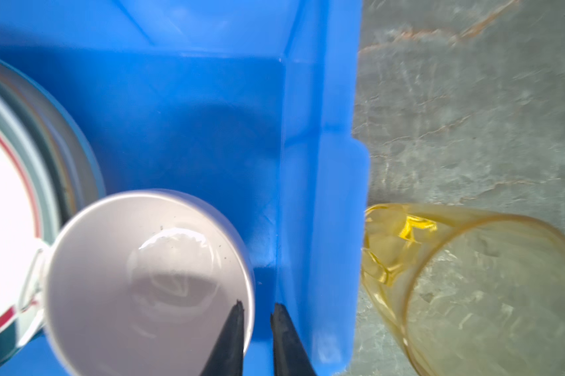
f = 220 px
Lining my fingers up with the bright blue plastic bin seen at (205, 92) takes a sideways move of 38 millimetres to the left.
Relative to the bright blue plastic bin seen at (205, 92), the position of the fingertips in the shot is lower.
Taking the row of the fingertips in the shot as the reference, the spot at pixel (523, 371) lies below it.
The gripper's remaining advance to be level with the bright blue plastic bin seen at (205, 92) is 120 millimetres.
